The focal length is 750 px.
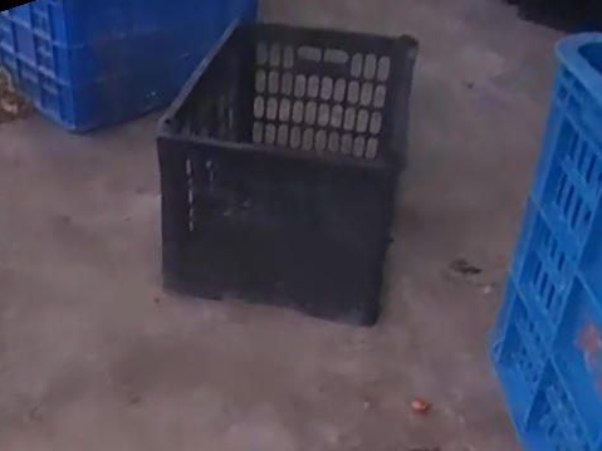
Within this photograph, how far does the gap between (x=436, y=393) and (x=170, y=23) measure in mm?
918

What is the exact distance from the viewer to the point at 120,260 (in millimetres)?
1226

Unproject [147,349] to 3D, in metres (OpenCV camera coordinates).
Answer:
(-0.221, 0.179, 1.082)

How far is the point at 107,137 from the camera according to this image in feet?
5.218

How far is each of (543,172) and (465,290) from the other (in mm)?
676

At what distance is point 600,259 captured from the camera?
528mm

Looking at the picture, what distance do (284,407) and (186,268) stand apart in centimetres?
27.0

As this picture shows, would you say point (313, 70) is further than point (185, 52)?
No

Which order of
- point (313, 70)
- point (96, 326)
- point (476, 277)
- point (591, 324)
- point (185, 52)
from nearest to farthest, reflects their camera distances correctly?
point (591, 324) → point (96, 326) → point (476, 277) → point (313, 70) → point (185, 52)

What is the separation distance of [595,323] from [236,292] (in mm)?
706

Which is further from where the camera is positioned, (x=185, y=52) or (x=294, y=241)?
(x=185, y=52)

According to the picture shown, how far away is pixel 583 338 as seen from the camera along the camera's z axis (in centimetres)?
54.6

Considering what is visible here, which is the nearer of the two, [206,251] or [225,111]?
[206,251]

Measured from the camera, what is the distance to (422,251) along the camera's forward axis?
129.7 cm

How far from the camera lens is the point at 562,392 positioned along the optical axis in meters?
0.589

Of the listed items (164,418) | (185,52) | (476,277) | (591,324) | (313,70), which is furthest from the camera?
(185,52)

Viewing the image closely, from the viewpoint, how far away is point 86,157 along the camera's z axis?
1541 mm

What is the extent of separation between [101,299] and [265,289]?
25.7 centimetres

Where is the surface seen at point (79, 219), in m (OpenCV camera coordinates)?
(-0.393, -0.011, 1.330)

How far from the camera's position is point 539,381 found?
2.068 ft

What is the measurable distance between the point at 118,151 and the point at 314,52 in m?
0.470

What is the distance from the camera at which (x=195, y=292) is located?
1.169 meters

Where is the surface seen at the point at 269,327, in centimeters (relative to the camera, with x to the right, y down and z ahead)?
(-4.7, 15.3, 113.4)
